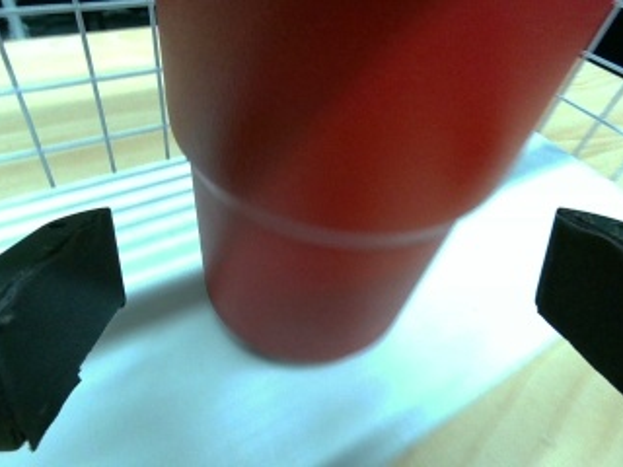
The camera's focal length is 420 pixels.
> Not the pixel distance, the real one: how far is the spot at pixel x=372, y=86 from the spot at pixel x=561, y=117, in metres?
about 0.332 metres
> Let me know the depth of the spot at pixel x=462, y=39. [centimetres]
about 5.6 centimetres
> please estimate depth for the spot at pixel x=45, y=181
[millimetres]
about 202 millimetres
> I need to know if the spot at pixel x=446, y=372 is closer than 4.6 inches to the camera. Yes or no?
no
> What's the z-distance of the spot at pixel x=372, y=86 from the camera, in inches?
about 2.4 inches
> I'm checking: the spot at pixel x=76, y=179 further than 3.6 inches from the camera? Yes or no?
yes
